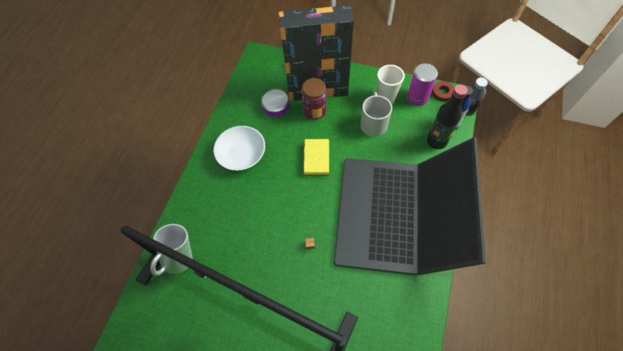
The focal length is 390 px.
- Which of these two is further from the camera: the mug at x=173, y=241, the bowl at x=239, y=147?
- the bowl
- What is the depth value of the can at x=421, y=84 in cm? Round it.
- 112 cm
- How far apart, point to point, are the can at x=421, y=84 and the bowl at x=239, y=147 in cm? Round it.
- 56 cm
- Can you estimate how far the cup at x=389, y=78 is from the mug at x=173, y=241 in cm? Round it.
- 76 cm
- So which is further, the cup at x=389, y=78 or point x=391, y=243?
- the cup at x=389, y=78
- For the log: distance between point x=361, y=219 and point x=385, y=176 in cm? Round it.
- 15 cm
